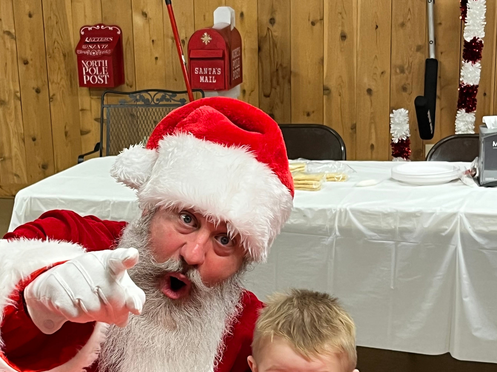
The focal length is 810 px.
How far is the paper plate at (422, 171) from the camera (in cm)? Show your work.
Endpoints: (390, 173), (461, 173)
True size ~ 26.5 cm
Size in the image = 461 - 390 = 71 px
Distance from the camera = focal length * true size / size in the image = 810 * 26.5 / 71 = 302.3 cm
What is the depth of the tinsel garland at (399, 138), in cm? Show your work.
Endpoints: (399, 108), (402, 160)
True size ~ 31.1 cm
Size in the image = sqrt((402 - 399)**2 + (160 - 108)**2) = 52 px
Distance from the camera = focal length * true size / size in the image = 810 * 31.1 / 52 = 484.4 cm
